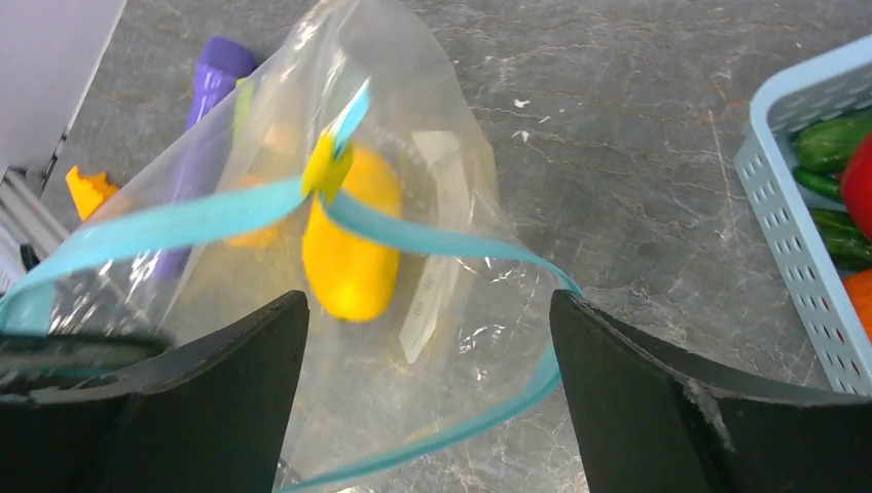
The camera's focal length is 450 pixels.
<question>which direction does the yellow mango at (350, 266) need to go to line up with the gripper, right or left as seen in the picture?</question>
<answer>Right.</answer>
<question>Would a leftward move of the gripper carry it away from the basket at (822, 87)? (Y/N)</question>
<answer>Y.</answer>
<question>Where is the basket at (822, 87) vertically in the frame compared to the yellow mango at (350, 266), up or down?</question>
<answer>Up.</answer>
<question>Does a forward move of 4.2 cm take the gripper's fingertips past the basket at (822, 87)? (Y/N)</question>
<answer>N.</answer>
